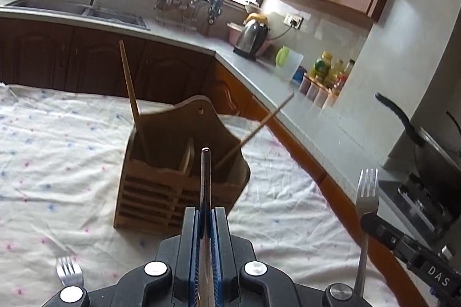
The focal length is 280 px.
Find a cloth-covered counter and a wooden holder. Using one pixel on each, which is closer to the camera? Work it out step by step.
Cloth-covered counter: at (1, 153), depth ≈ 38.8 cm
Wooden holder: at (174, 192), depth ≈ 32.6 cm
Compare the depths: 32.6 < 38.8
Closer: wooden holder
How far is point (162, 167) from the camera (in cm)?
35.4
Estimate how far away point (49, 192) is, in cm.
36.6
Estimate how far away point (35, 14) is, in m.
1.083
